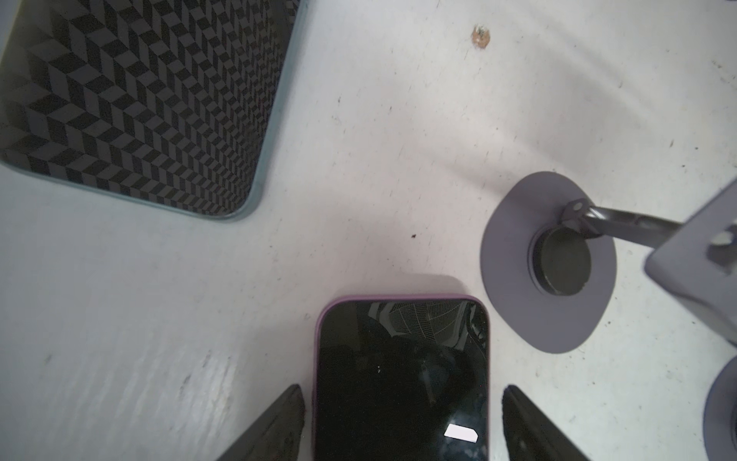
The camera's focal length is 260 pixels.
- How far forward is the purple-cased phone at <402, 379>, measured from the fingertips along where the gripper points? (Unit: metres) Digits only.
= 0.008
